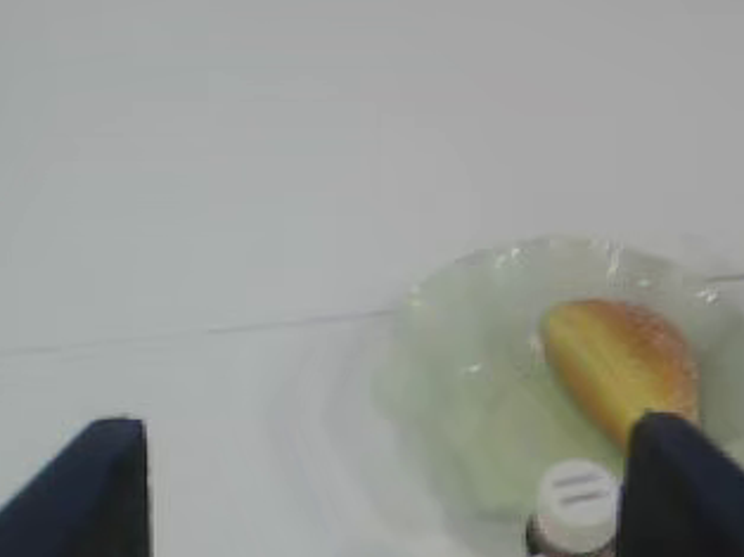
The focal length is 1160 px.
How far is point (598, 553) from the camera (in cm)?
44.1
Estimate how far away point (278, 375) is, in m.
0.71
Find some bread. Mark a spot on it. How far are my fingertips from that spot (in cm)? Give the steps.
Where the fingertips would meet: pixel (384, 498), depth ≈ 12.0 cm
Bread: pixel (621, 359), depth ≈ 63.3 cm
Forward = object depth - fingertip depth = 63.3 - 12.0 = 51.3 cm
Right of the fingertips ≈ 13.9 cm
Down from the fingertips ≈ 5.9 cm
Distance = sqrt(forward^2 + right^2 + down^2) = sqrt(51.3^2 + 13.9^2 + 5.9^2) = 53.5 cm
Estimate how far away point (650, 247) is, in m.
0.79
